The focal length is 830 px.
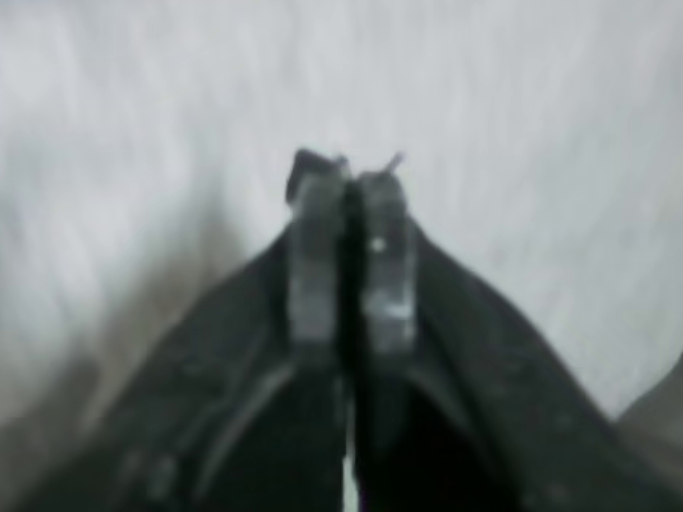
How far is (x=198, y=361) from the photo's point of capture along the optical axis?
8.5cm

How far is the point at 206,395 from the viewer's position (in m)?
0.079

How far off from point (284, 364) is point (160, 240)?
0.101m

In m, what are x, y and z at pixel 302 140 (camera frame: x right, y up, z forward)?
(-0.009, 0.026, 0.194)

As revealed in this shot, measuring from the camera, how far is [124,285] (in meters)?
0.176

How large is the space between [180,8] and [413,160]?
0.072 m

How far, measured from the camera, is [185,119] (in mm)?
176

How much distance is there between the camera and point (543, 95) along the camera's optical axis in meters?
0.237

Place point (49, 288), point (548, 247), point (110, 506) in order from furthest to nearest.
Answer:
point (548, 247)
point (49, 288)
point (110, 506)

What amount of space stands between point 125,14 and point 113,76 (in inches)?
0.48

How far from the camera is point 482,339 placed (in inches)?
3.35

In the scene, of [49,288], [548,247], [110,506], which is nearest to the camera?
[110,506]

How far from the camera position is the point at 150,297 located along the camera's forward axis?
0.590ft

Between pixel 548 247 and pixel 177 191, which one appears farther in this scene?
pixel 548 247

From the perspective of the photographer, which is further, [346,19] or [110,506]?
[346,19]

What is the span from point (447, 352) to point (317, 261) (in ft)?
0.060

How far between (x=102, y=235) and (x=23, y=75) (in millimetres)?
34

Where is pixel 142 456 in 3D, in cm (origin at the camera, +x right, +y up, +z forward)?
(-1.7, -1.8, 7.2)

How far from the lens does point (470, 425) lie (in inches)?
2.97

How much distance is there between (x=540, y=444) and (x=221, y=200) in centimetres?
12.5

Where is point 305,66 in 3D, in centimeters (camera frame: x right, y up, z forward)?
(-0.8, 4.3, 19.1)

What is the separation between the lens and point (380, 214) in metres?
0.095

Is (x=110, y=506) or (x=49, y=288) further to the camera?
(x=49, y=288)
